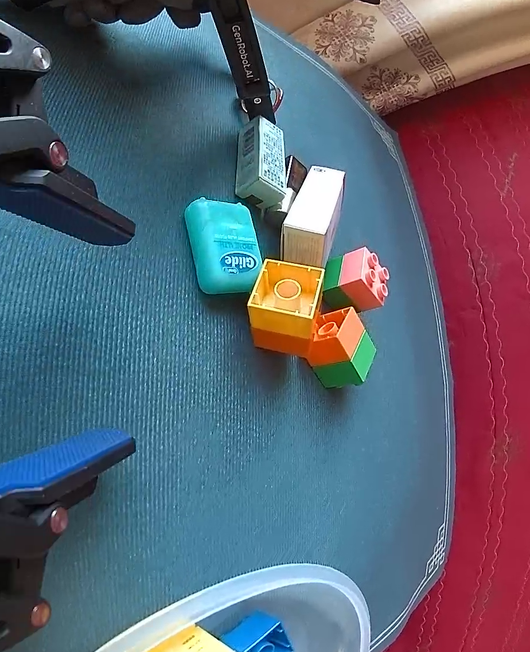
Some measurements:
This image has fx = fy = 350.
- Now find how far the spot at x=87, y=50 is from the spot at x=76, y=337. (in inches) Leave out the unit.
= 7.2
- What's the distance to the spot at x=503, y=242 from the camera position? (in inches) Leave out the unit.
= 20.1
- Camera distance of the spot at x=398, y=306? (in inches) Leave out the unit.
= 14.6
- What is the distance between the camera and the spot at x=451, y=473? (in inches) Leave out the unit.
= 17.9
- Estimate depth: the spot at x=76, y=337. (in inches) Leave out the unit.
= 5.0
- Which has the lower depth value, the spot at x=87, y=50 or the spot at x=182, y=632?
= spot at x=182, y=632
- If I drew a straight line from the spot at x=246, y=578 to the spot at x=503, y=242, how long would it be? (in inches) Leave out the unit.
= 25.0
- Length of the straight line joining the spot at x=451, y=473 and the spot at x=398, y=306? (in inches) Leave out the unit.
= 11.6
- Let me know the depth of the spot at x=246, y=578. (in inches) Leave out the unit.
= 4.7
